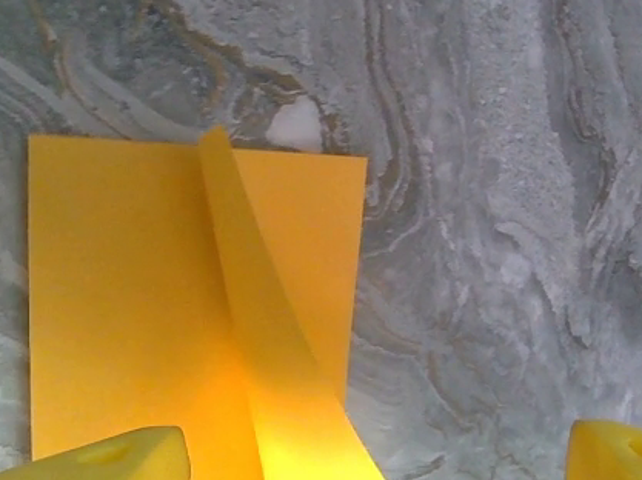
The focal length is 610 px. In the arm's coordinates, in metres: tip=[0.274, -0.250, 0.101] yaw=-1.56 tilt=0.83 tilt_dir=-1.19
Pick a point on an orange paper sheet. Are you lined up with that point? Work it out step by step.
Orange paper sheet: pixel (194, 270)
Where the gripper would land, going straight down: (138, 330)
Error right in the image ≈ 0.015 m
Error up in the image ≈ 0.014 m
Image right, in the arm's axes = (cos(yaw), sin(yaw)) = (cos(-1.56), sin(-1.56)) = (0.011, -1.000)
Image up, in the arm's axes = (-sin(yaw), cos(yaw)) = (1.000, 0.011)
Move = error right × image right + error up × image up = 0.015 × (0.011, -1.000) + 0.014 × (1.000, 0.011) = (0.014, -0.015) m
Goal = tip + move = (0.274, -0.250) + (0.014, -0.015) = (0.288, -0.265) m
Distance to move = √(0.014² + (-0.015)²) = 0.021 m
Lined up (within 0.02 m)? 0.021 ≥ 0.02, so no
